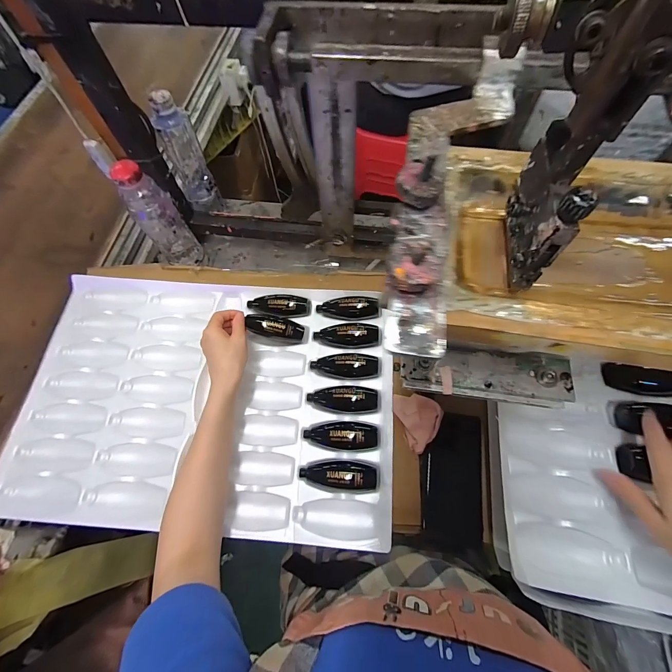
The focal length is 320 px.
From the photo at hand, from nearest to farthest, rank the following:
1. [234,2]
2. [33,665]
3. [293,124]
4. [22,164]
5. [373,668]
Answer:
1. [373,668]
2. [234,2]
3. [293,124]
4. [33,665]
5. [22,164]

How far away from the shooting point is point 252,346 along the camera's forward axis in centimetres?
50.9

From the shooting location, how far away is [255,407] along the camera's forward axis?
478 millimetres

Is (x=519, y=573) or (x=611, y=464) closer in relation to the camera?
(x=519, y=573)

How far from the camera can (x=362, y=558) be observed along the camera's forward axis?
1.456 feet

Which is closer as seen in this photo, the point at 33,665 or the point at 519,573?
the point at 519,573

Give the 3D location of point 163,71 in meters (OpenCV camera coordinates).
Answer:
(-0.544, -0.831, 1.018)

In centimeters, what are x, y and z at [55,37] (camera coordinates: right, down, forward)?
(-30.1, -32.1, 34.8)

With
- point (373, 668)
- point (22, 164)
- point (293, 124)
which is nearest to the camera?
point (373, 668)

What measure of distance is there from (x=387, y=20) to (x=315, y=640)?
0.51m

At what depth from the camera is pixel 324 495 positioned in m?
0.43

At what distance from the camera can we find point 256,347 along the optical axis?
50.9 centimetres

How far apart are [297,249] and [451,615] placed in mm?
559

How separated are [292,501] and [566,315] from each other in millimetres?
386

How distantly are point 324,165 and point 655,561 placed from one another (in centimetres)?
56.4

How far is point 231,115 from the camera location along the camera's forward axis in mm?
1183

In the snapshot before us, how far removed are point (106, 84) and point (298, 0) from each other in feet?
0.87

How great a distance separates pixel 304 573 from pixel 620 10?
2.239ft

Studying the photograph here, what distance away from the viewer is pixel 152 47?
43.53 inches

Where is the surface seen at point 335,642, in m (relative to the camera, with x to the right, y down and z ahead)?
(-0.001, 0.222, 0.234)

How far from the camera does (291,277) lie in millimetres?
591

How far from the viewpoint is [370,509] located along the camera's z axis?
416 millimetres

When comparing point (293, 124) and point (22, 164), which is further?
point (22, 164)
